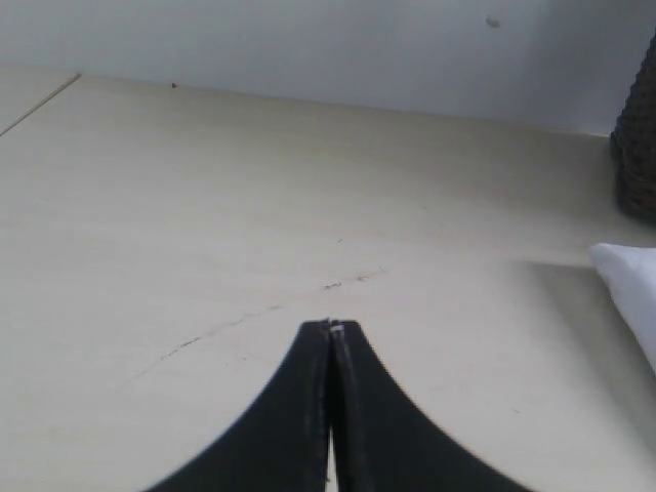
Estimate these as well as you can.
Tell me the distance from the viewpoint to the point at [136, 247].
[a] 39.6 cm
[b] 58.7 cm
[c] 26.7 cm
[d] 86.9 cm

[a] 39.6 cm

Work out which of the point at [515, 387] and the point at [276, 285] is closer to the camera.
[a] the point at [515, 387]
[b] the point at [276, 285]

[a] the point at [515, 387]

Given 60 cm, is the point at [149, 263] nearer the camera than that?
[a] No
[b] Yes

[b] Yes

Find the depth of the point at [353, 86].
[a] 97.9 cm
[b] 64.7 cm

[b] 64.7 cm

